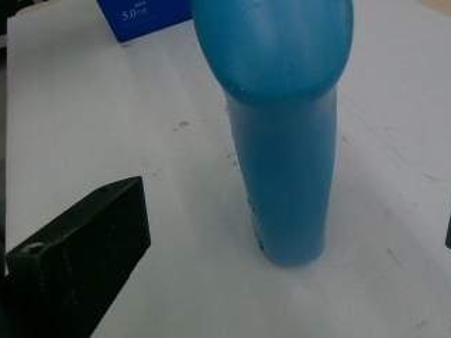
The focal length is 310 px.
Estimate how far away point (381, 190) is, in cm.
22.8
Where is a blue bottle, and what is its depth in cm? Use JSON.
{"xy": [276, 42], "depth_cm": 8.6}
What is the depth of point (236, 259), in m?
0.206
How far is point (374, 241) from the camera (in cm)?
20.5
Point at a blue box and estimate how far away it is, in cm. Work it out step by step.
Location: (137, 17)
Endpoints: (107, 21), (185, 21)
Size in the image = 185 - 107 = 78 px
Real size ≈ 9.7 cm
Depth = focal length × real size / size in the image = 310 × 9.7 / 78 = 38.6 cm
